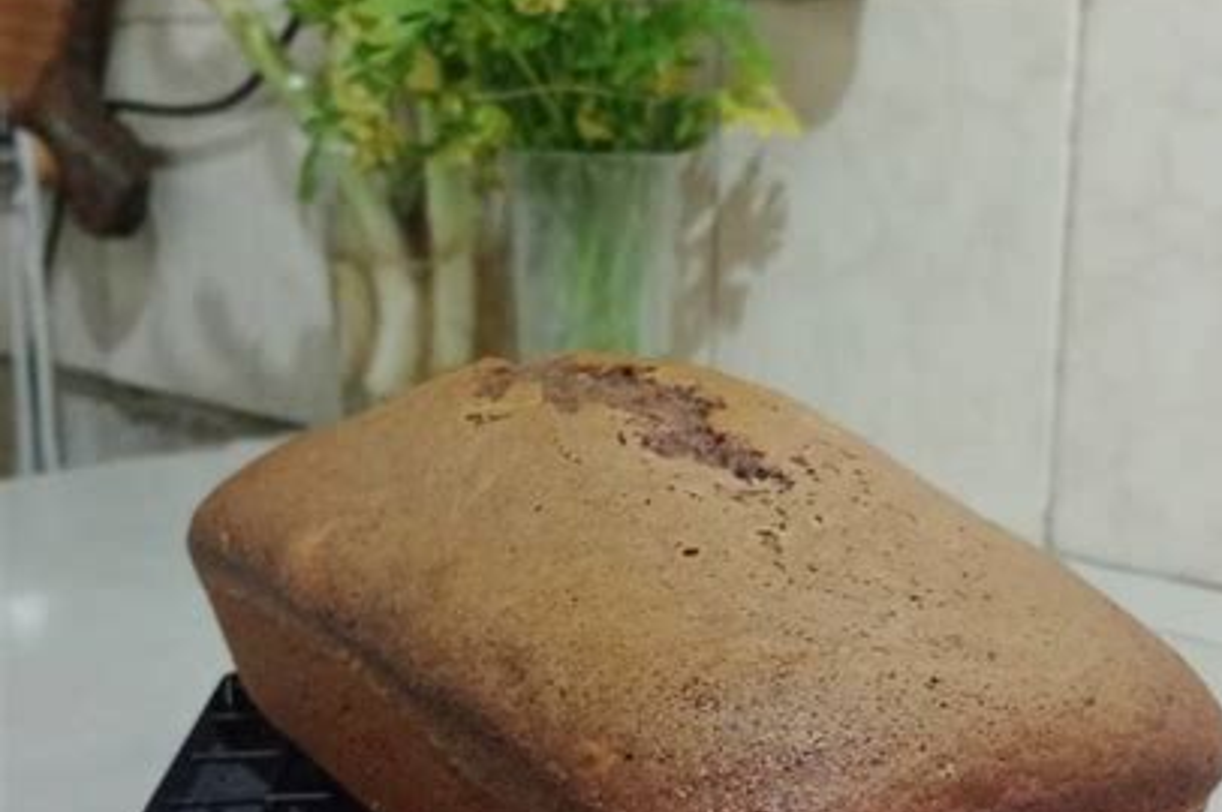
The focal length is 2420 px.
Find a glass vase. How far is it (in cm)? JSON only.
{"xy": [594, 251], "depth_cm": 93.8}
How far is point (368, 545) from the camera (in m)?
0.69
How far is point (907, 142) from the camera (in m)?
0.95
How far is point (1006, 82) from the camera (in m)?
0.92
